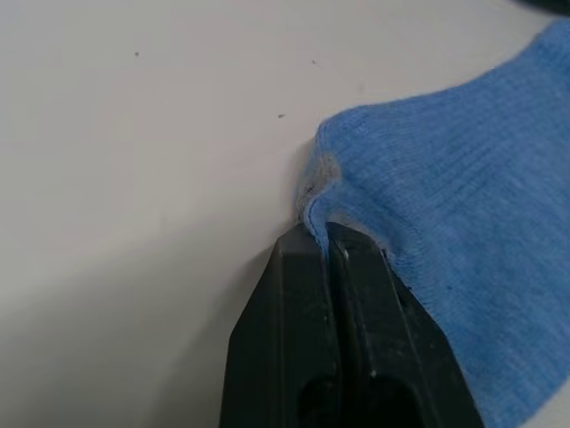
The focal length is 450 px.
[request] Quick one: depth of the spot at (1, 296)?
[reply] approx. 8.3 cm
[request] How far is the spot at (511, 124) from me, looking through this camera?
[reply] approx. 13.4 cm
[request] Tell me the distance from the camera to the spot at (560, 310).
[reply] approx. 10.4 cm
[request] Guess how far the spot at (349, 337) is from the lens.
[reply] approx. 6.5 cm
[request] The spot at (322, 123) vs the spot at (97, 246): how much deeper into the scene is the first?
[reply] approx. 2.1 cm
